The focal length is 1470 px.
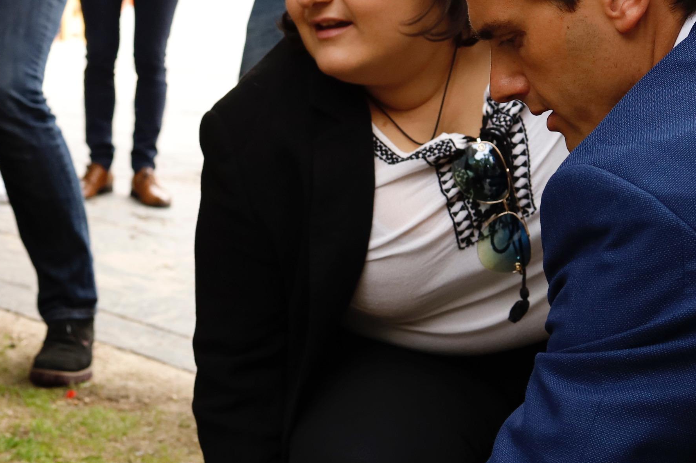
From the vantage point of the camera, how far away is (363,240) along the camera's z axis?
2.26 m

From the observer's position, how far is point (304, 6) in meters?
2.25

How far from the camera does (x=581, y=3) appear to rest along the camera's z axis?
156 cm

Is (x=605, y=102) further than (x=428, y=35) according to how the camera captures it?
No

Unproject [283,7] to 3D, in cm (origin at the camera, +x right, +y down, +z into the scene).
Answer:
(-15, -52, 345)

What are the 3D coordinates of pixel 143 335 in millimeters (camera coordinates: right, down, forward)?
(-610, 312, 4359)

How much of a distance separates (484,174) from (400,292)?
0.74 feet

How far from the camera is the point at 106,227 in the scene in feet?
18.5

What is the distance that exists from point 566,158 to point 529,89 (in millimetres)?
270

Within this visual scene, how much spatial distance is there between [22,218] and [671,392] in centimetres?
271

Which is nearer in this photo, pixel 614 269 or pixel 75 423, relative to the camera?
pixel 614 269

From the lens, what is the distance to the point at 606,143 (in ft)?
4.64

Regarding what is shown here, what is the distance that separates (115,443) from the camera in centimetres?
341

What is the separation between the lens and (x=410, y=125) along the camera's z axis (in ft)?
7.73

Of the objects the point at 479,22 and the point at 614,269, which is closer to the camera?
the point at 614,269

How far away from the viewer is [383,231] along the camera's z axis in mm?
2298

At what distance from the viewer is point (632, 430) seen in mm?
1412

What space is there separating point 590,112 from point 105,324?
119 inches

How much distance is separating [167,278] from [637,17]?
3598 millimetres

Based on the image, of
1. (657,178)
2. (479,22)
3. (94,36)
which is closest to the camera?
(657,178)

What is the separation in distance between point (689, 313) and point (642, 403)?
0.32 feet

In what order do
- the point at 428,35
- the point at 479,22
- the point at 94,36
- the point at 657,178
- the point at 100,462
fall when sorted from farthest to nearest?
the point at 94,36 > the point at 100,462 > the point at 428,35 > the point at 479,22 > the point at 657,178

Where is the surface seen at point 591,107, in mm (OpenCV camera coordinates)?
(255, -131, 1604)
